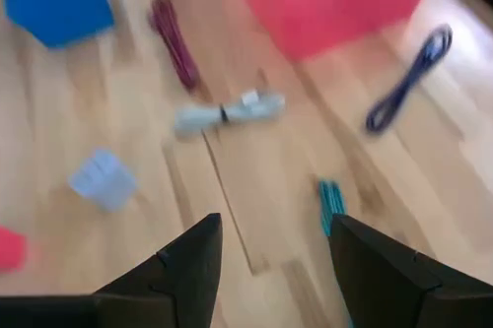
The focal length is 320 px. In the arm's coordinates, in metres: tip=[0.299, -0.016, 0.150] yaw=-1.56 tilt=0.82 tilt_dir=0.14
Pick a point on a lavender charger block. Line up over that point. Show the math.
Lavender charger block: at (103, 181)
Going straight down, the gripper lands at: (292, 288)
Error right in the image ≈ -0.155 m
Error up in the image ≈ 0.083 m
Image right, in the arm's axes = (cos(yaw), sin(yaw)) = (cos(-1.56), sin(-1.56)) = (0.011, -1.000)
Image up, in the arm's axes = (-sin(yaw), cos(yaw)) = (1.000, 0.011)
Move = error right × image right + error up × image up = -0.155 × (0.011, -1.000) + 0.083 × (1.000, 0.011) = (0.081, 0.156) m
Goal = tip + move = (0.299, -0.016) + (0.081, 0.156) = (0.380, 0.140) m
Distance to move = √(0.081² + 0.156²) = 0.176 m
Lined up before moving (within 0.02 m)? 0.176 ≥ 0.02, so no
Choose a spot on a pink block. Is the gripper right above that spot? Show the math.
Pink block: at (309, 25)
Going straight down, the gripper lands at: (292, 288)
Error right in the image ≈ 0.030 m
Error up in the image ≈ 0.236 m
Image right, in the arm's axes = (cos(yaw), sin(yaw)) = (cos(-1.56), sin(-1.56)) = (0.011, -1.000)
Image up, in the arm's axes = (-sin(yaw), cos(yaw)) = (1.000, 0.011)
Move = error right × image right + error up × image up = 0.030 × (0.011, -1.000) + 0.236 × (1.000, 0.011) = (0.236, -0.027) m
Goal = tip + move = (0.299, -0.016) + (0.236, -0.027) = (0.535, -0.043) m
Distance to move = √(0.236² + (-0.027)²) = 0.238 m
Lined up (within 0.02 m)? 0.238 ≥ 0.02, so no
